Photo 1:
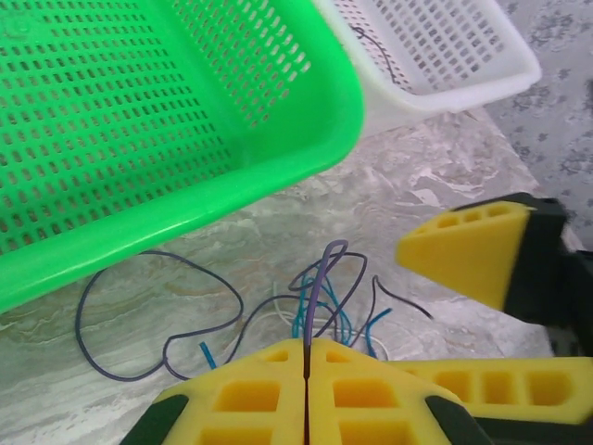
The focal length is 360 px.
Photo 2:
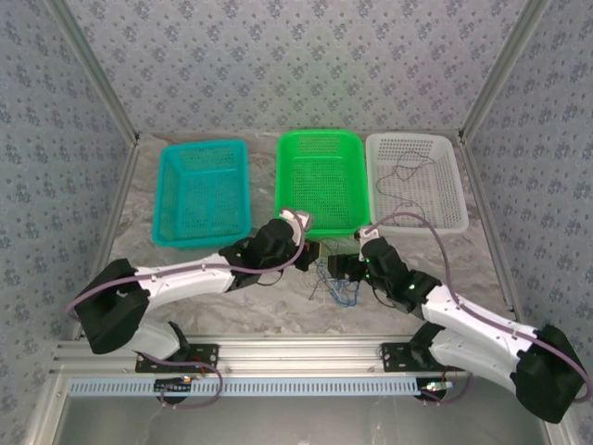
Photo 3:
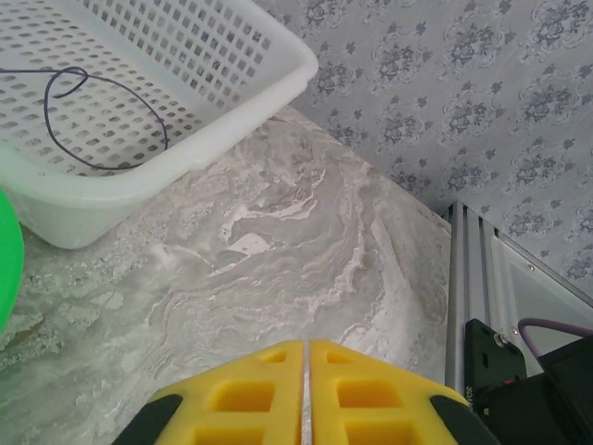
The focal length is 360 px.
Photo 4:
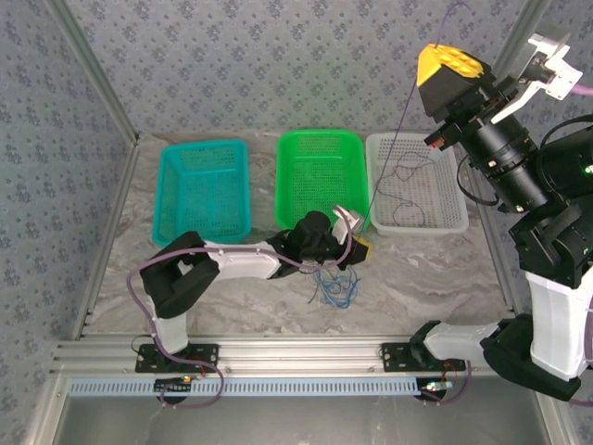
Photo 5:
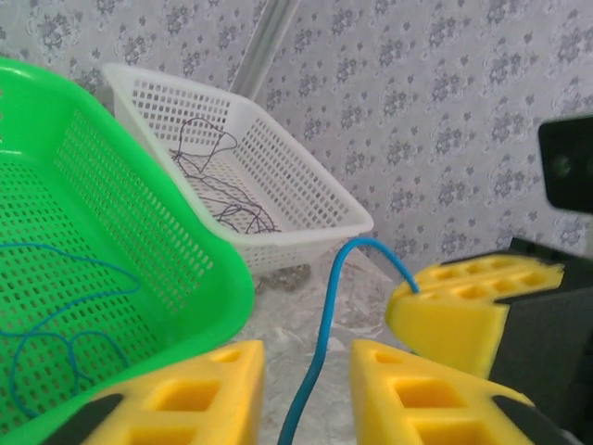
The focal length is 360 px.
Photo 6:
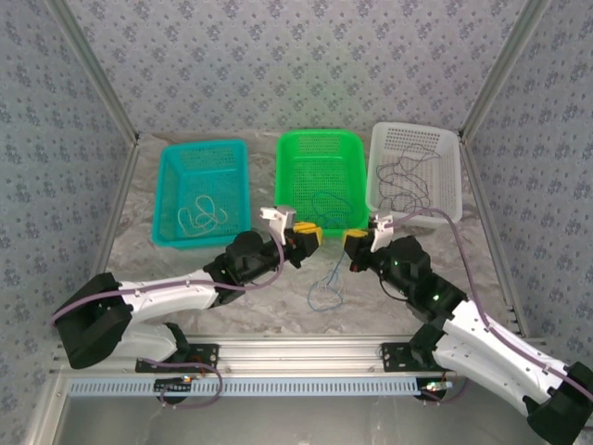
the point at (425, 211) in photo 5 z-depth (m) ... 0.641
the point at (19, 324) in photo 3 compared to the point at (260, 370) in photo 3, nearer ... point at (260, 370) in photo 3
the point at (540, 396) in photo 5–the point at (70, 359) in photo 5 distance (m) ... 0.294
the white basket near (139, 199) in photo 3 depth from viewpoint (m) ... 0.146
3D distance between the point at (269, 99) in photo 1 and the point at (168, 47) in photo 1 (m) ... 0.098
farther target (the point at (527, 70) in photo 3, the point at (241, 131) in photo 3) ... point at (527, 70) in photo 3
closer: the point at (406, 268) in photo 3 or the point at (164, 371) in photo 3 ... point at (164, 371) in photo 3
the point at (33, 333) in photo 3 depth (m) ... 0.185
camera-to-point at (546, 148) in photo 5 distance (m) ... 0.156
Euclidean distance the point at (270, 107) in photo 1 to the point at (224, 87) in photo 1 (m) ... 0.047
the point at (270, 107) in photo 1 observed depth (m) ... 0.250
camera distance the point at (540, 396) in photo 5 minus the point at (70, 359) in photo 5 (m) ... -0.142
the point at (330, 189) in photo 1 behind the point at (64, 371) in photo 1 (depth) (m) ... 0.130
